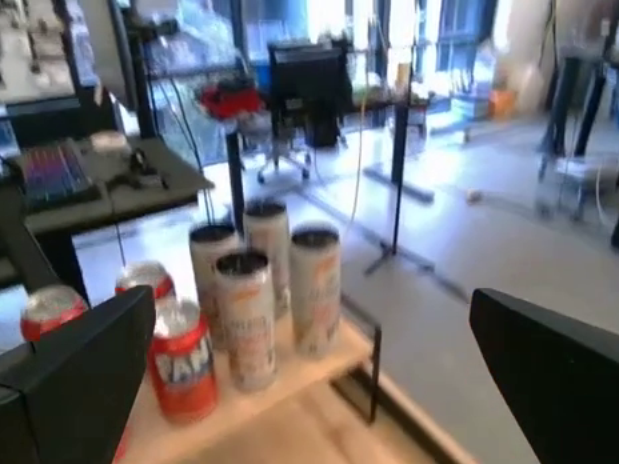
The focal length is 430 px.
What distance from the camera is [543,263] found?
2544 millimetres

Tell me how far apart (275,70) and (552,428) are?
2305mm

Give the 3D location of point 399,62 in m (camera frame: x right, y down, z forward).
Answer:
(0.620, -1.185, 3.042)

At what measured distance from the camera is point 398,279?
2.437 meters

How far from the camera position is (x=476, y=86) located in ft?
17.119

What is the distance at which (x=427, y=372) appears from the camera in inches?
72.28

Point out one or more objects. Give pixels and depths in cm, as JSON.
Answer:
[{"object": "cans", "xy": [247, 303], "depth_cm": 42.2}]

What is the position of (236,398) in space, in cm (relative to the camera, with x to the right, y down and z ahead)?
(-8.1, 18.4, 47.4)

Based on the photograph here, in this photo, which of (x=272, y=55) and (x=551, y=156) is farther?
(x=551, y=156)

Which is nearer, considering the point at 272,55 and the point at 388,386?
the point at 388,386

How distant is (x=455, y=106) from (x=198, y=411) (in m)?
5.361

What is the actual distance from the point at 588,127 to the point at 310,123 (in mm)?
2602

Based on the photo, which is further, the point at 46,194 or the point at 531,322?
the point at 46,194

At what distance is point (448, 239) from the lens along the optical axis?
2.818 meters

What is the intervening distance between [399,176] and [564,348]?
3.118 meters

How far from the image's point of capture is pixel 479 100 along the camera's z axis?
5.150m

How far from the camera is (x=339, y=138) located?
4254mm

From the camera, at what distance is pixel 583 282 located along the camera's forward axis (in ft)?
7.806
